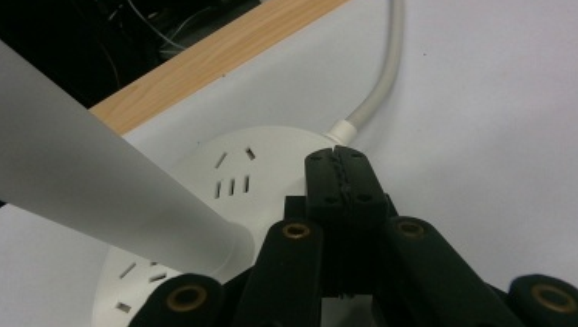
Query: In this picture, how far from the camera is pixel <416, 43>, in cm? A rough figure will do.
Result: 18 cm
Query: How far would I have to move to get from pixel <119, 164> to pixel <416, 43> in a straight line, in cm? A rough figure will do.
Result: 16 cm
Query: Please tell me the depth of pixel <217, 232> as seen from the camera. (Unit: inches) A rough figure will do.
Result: 4 in
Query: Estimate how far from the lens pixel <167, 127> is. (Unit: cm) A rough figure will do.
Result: 22 cm
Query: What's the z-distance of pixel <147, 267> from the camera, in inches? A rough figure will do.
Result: 5 in
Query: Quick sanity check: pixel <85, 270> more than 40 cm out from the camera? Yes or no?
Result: no
